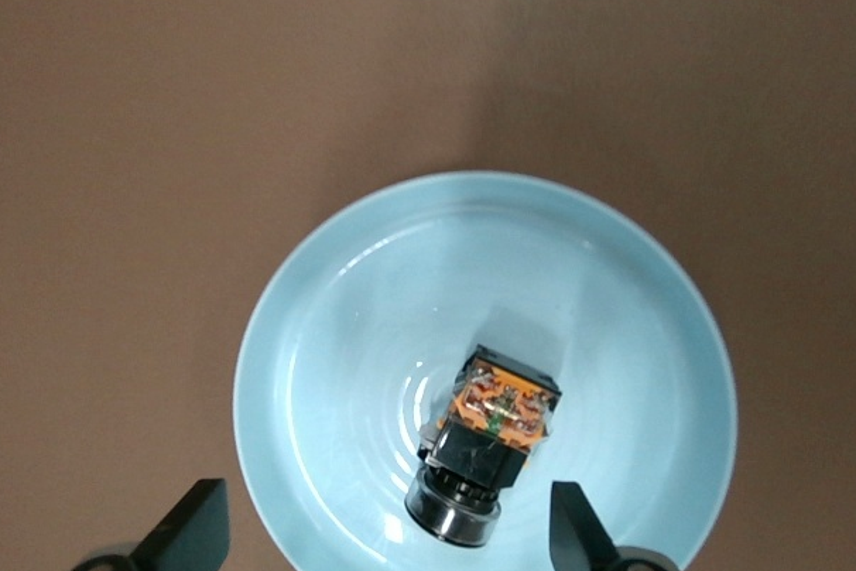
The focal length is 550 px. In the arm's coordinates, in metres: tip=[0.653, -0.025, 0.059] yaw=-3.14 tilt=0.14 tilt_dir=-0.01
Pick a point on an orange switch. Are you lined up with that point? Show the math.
Orange switch: pixel (483, 448)
Where the gripper would land: (412, 460)
Error right in the picture ≈ 0.027 m
Error up in the picture ≈ 0.009 m
Picture right, in the arm's axes = (cos(yaw), sin(yaw)) = (cos(-3.14), sin(-3.14)) = (-1.000, -0.002)
Picture up, in the arm's axes = (-sin(yaw), cos(yaw)) = (0.002, -1.000)
Move = error right × picture right + error up × picture up = 0.027 × (-1.000, -0.002) + 0.009 × (0.002, -1.000) = (-0.027, -0.009) m
New position = tip + move = (0.653, -0.025) + (-0.027, -0.009) = (0.626, -0.034) m
Length of the move = √((-0.027)² + (-0.009)²) = 0.028 m
Lined up (within 0.02 m)? 0.028 ≥ 0.02, so no
